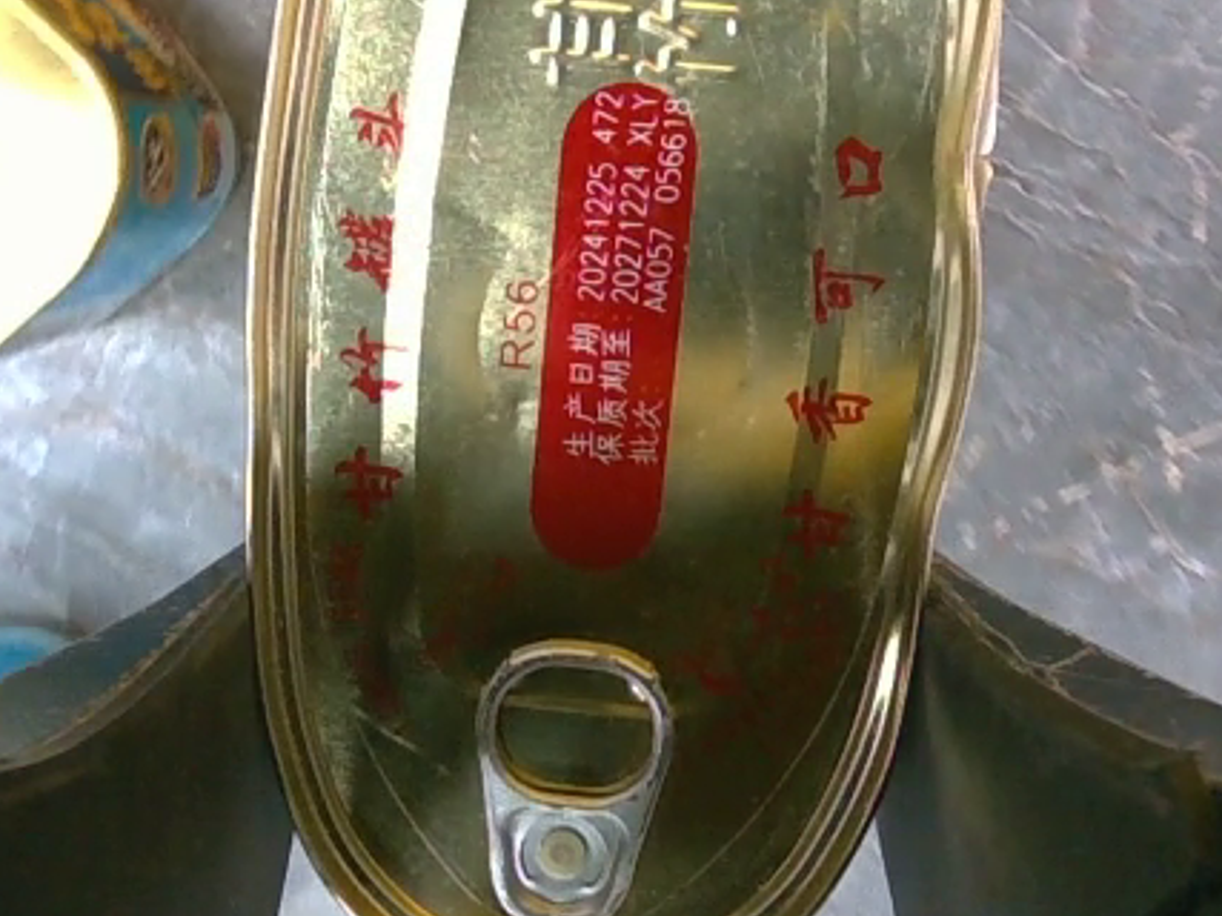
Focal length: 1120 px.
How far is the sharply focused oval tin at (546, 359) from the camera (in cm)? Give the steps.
Physical span: about 7.3 cm
Endpoints: (252, 338), (966, 389)
Span in the image = sqrt((966 - 252)^2 + (389 - 338)^2) = 716 px
Distance = focal length * physical span / span in the image = 1120 * 7.3 / 716 = 11.4 cm
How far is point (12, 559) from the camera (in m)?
0.18
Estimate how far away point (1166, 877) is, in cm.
6.7
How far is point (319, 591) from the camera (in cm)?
11.5
